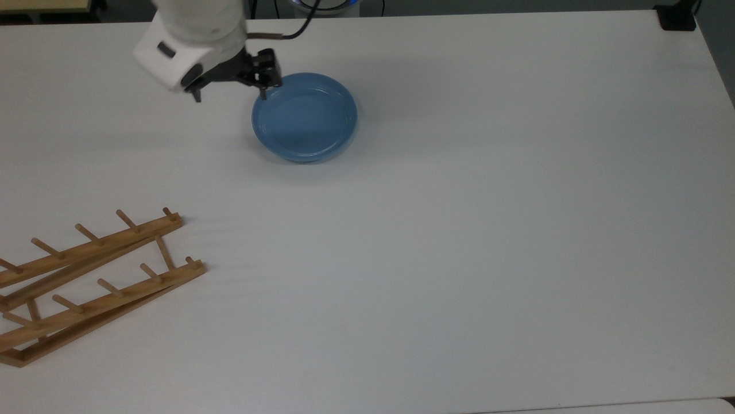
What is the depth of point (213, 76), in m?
0.625
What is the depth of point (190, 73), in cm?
55.9
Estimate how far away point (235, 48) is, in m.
0.577
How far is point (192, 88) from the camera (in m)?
0.703
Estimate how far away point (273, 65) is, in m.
0.668
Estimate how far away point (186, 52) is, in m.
0.544
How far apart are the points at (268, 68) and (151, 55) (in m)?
0.156
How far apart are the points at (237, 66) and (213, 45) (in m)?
0.080
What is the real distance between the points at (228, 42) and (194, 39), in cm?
3.6
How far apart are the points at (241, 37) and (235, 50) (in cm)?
1.8
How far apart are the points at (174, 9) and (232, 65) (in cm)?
13.3
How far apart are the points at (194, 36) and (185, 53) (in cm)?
2.5
